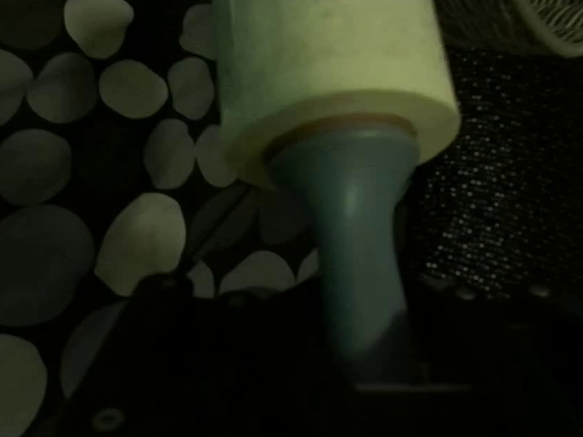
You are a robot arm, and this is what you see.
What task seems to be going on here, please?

Holding or moving a roller

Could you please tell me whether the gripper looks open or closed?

Closed around a handle

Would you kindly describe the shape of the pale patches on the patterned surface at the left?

They are rounded, like uneven circles and ovals.

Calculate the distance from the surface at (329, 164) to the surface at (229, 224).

33.4 cm

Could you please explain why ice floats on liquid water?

Ice floats because water expands as it freezes, making ice less dense than liquid water.

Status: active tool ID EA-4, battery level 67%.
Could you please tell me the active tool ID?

EA-4

